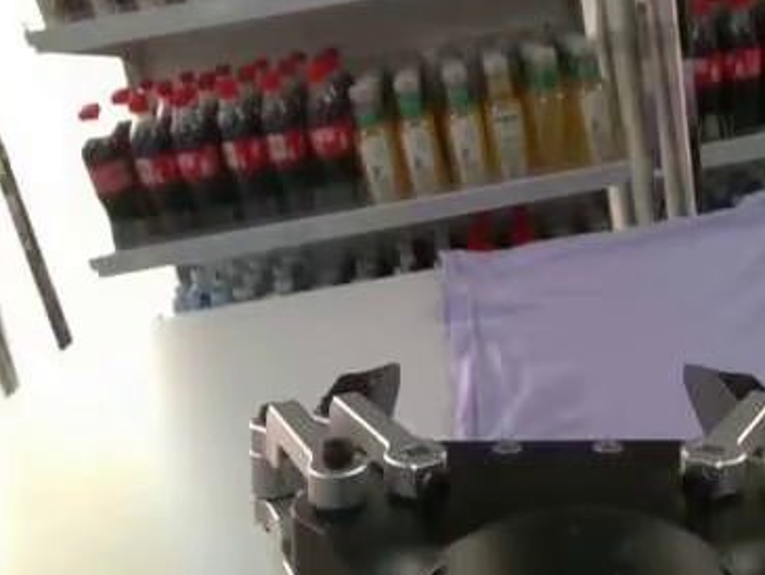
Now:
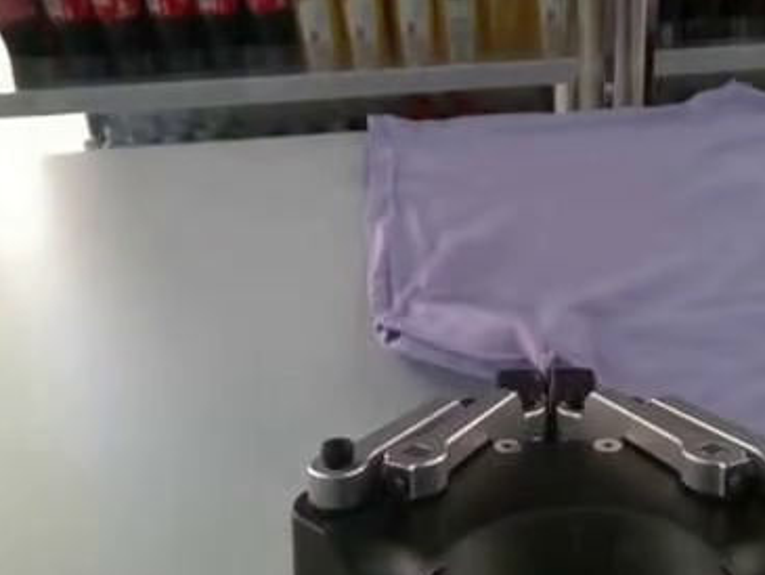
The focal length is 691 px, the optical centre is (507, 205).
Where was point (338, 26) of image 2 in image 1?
[397, 159]
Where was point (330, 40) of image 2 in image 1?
[391, 173]
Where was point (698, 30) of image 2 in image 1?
[740, 120]
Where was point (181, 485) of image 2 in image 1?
out of view
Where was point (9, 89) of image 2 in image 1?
[110, 251]
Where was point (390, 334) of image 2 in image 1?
hidden
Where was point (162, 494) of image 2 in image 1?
out of view
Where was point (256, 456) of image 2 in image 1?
out of view
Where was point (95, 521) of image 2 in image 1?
out of view
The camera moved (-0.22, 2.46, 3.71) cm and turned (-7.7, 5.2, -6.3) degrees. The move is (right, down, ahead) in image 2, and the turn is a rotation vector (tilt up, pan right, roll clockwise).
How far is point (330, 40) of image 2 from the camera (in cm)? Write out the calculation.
In image 1: (391, 173)
Lens distortion: small
With the camera's turn undone = (391, 173) rotated by (7.7, -5.2, 6.3) degrees = (332, 61)
Parallax in y = 61 - 40 = 21 px
Pixels from centre = 61 - 205 = -144 px
Depth = (focal length · move down - pixels from centre · move ahead) / parallax = (691 · 2.46 - (-144) · 3.71) / 21 = (1699.86 - (-534.24)) / 21 = 2234.1 / 21 = 106.4 cm
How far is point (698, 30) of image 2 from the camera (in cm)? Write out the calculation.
In image 1: (740, 120)
Lens distortion: small
With the camera's turn undone = (740, 120) rotated by (7.7, -5.2, 6.3) degrees = (689, 50)
Parallax in y = 50 - 30 = 20 px
Pixels from centre = 50 - 205 = -155 px
Depth = (focal length · move down - pixels from centre · move ahead) / parallax = (691 · 2.46 - (-155) · 3.71) / 20 = (1699.86 - (-575.05)) / 20 = 2274.91 / 20 = 113.7 cm
